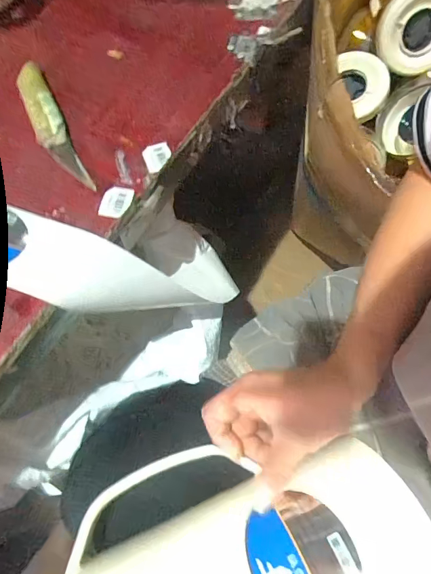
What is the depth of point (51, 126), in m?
0.380
